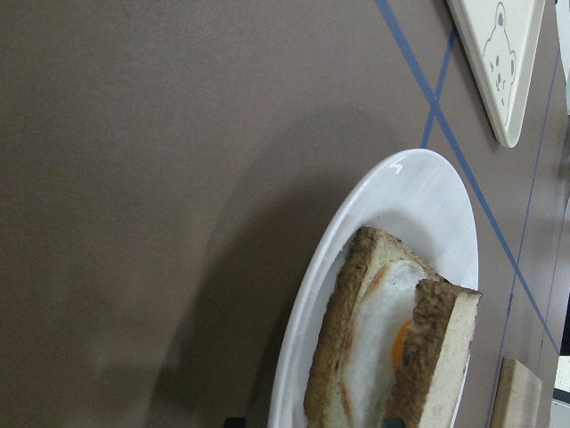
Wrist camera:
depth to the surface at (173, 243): 14.1 cm
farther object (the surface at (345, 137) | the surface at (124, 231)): the surface at (345, 137)
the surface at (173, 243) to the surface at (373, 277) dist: 10.9 cm
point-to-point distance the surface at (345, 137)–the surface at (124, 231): 12.8 cm
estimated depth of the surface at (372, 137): 23.8 cm
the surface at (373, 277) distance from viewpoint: 20.9 cm
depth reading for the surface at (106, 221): 12.2 cm
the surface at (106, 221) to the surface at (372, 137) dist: 16.2 cm
